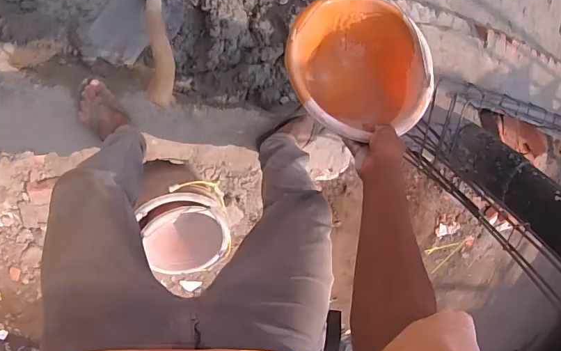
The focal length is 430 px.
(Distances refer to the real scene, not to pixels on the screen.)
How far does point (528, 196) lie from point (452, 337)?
4.078 feet

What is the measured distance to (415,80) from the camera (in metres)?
0.700

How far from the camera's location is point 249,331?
1.684ft

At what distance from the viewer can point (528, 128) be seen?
161.4 cm

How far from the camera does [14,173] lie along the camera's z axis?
1.136 metres

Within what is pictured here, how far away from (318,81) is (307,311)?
43.3 centimetres

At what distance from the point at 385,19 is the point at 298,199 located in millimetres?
360

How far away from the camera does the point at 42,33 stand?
1.019m

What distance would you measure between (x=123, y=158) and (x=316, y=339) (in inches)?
20.85

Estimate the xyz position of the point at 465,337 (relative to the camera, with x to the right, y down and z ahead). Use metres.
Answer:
(0.165, 0.128, 0.316)

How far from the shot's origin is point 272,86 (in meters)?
1.162

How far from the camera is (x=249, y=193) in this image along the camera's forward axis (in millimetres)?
1432

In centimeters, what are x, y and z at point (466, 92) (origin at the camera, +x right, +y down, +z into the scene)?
(63.4, -25.8, 129.8)

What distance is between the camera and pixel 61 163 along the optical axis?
1138 mm

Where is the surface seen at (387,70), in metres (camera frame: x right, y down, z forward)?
(0.214, -0.193, 0.784)

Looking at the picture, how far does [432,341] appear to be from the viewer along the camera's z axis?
0.313 meters

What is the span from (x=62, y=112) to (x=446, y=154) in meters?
1.186
